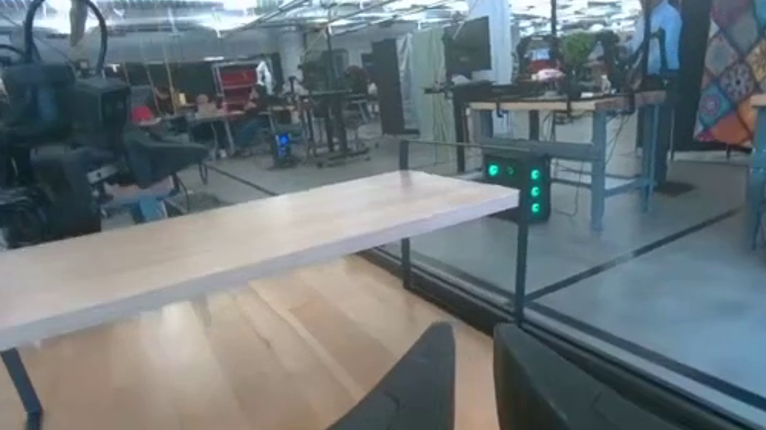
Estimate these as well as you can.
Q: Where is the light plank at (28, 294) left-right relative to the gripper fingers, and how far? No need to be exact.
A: Maybe 10 inches to the left.
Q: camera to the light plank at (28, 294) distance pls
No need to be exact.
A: That's 12 inches.
